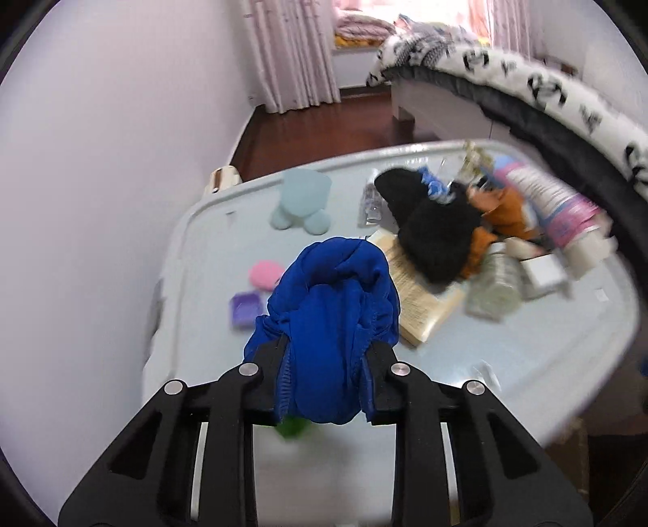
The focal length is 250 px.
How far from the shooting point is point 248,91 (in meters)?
1.496

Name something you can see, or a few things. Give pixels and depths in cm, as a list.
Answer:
- single green scrap (292, 426): 15.0 cm

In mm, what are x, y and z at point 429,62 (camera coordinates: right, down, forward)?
(352, -692, 587)

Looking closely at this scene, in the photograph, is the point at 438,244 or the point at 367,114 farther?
the point at 367,114

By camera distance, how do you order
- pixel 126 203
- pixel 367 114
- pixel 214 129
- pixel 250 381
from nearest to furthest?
pixel 250 381, pixel 126 203, pixel 214 129, pixel 367 114

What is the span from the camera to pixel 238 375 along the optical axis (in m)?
0.073

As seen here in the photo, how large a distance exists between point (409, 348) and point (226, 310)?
0.184m

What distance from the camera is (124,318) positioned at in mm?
363

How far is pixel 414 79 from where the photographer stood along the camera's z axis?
27.96 inches

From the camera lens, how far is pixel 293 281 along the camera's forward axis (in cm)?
11.6

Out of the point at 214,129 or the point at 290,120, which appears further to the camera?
the point at 290,120

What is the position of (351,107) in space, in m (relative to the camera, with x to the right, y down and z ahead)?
(0.190, -1.173, 1.595)

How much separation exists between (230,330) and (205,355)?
0.124 feet

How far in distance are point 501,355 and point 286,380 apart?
0.646 ft

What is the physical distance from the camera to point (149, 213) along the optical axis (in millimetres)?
486

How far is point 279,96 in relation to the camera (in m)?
1.550

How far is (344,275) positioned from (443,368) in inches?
5.37

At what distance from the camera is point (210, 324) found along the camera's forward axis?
237mm
